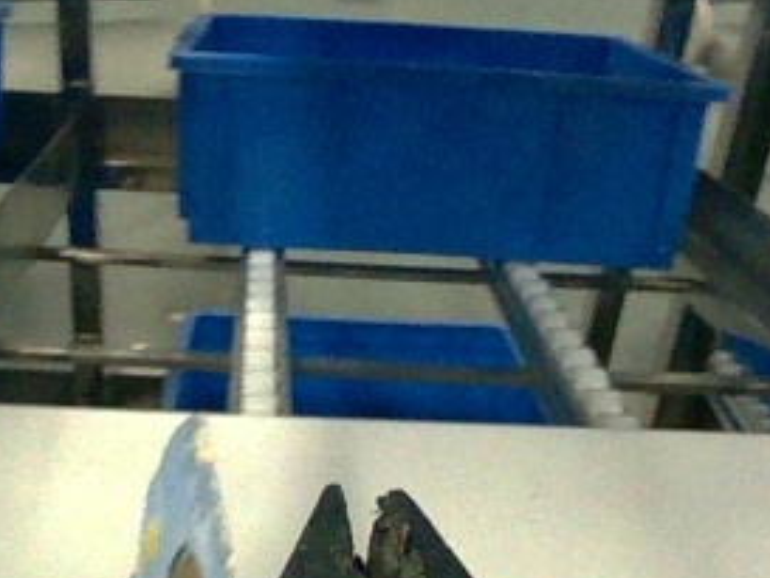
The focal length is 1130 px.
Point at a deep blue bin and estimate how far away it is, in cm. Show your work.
Pixel: (537, 164)
Endpoints: (178, 127), (696, 154)
Apparent span = sqrt((696 - 178)^2 + (154 - 127)^2) = 519 px
Actual span: about 43.7 cm
Depth = focal length * actual span / apparent span = 1130 * 43.7 / 519 = 95.1 cm
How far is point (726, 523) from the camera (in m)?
0.54
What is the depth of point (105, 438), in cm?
57.1
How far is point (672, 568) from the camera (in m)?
0.51
